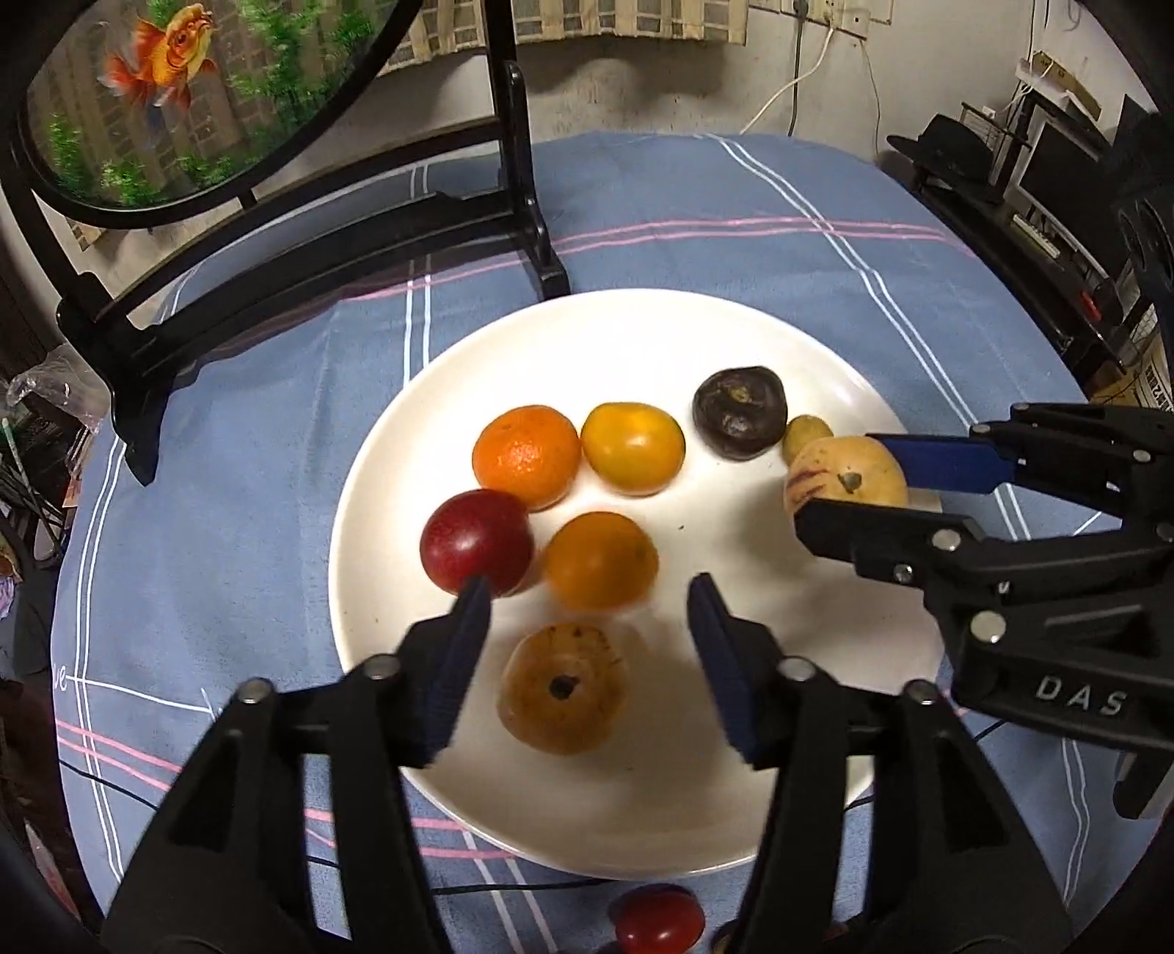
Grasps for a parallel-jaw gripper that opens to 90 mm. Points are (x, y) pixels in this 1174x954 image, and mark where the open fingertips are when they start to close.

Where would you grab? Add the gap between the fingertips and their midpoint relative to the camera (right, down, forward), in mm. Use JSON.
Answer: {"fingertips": [[484, 683], [653, 697]], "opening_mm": 61, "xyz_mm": [-7, 81, 146]}

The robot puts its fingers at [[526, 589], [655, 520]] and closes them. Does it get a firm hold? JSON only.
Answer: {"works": true}

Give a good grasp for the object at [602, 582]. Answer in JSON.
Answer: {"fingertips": [[521, 577], [682, 564]]}

